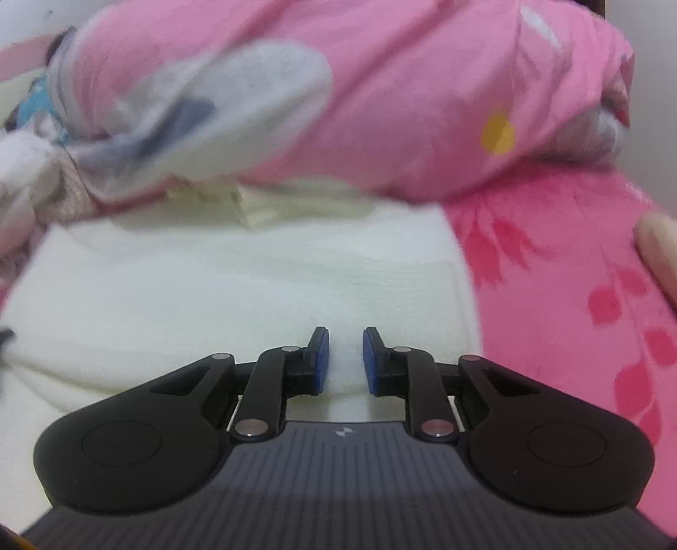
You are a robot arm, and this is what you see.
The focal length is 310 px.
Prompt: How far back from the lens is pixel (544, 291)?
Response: Somewhere near 22.0 centimetres.

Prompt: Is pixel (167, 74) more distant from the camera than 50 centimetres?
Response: No.

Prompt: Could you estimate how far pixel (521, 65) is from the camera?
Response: It's roughly 28.0 centimetres from the lens.

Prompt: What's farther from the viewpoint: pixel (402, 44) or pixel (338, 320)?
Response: Pixel (402, 44) is the more distant one.

